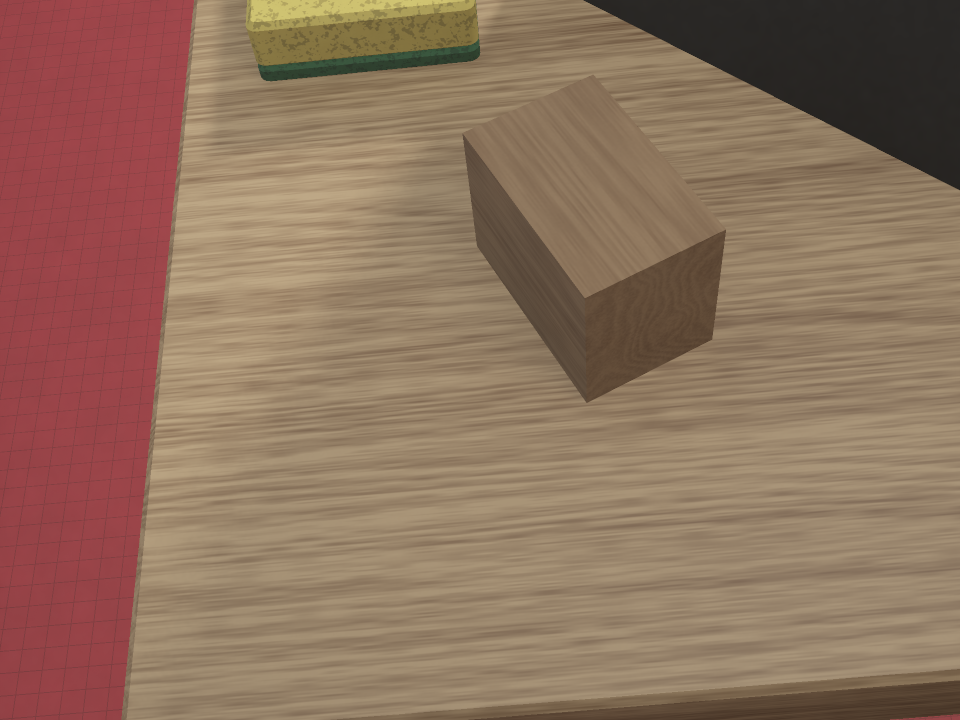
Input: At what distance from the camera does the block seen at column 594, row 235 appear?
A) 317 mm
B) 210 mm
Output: A
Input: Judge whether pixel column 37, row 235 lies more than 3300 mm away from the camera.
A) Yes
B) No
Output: B
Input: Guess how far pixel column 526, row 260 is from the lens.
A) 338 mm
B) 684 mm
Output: A
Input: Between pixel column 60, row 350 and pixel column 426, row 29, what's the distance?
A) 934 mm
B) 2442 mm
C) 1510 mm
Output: A
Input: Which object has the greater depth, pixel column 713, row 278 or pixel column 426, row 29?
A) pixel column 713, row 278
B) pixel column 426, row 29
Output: B
